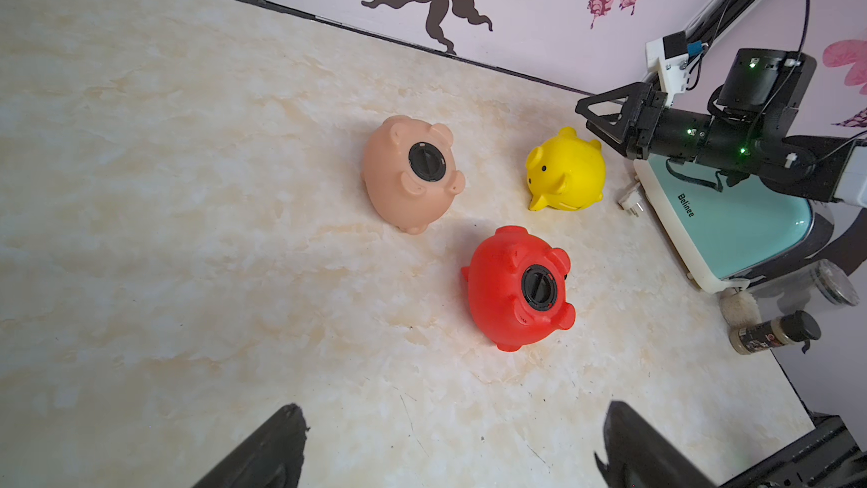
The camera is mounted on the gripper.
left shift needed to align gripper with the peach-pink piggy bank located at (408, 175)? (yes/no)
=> yes
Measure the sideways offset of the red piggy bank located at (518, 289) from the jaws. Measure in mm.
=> 65 mm to the right
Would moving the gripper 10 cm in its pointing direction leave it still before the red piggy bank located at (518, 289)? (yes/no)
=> yes
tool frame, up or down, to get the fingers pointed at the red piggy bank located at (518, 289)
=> down
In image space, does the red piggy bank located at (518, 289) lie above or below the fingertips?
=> above
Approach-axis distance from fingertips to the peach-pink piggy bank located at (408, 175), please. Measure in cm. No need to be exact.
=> about 26 cm
